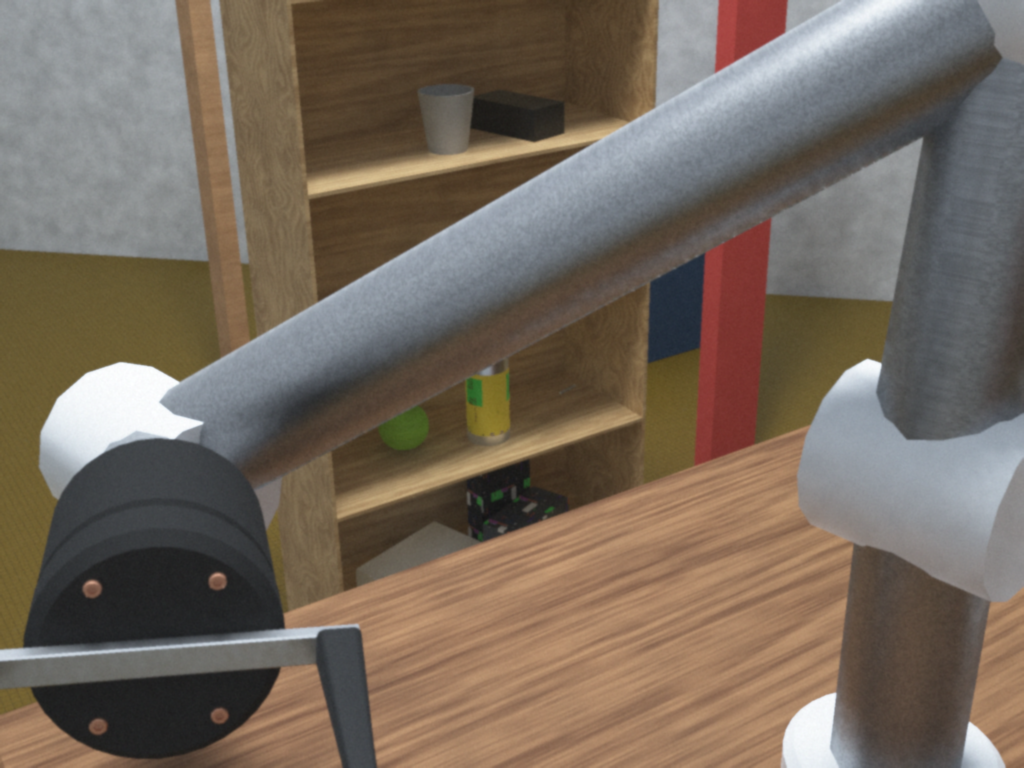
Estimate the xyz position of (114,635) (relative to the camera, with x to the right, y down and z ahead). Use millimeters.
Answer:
(-113, 71, 356)

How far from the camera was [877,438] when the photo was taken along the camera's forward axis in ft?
1.454

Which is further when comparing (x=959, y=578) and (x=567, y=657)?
(x=567, y=657)

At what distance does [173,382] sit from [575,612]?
0.849ft

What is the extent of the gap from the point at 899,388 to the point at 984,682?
24.4 cm

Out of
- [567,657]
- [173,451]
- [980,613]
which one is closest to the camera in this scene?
[173,451]

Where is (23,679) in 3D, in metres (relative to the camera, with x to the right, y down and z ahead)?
(-0.135, 0.082, 0.346)

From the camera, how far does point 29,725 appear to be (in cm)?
59.4

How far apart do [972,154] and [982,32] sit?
3.8 centimetres

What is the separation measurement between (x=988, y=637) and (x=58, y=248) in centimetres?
365.2

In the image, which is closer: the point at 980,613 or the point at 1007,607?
the point at 980,613

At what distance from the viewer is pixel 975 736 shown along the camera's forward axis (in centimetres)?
52.5

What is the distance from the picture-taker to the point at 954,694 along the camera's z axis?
47.5cm

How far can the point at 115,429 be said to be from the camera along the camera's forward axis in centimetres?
48.2

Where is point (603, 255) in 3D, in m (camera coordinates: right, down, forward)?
(0.031, -0.044, 0.427)

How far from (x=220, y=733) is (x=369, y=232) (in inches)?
54.15

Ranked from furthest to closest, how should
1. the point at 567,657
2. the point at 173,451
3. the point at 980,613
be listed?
the point at 567,657 > the point at 980,613 > the point at 173,451

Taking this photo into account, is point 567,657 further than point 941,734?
Yes

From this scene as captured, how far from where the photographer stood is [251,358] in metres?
0.473

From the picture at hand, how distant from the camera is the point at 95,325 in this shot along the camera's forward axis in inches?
131.07

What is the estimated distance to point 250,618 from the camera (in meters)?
0.365

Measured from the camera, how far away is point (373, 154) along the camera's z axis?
5.147 ft

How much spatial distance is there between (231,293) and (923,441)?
2286 mm
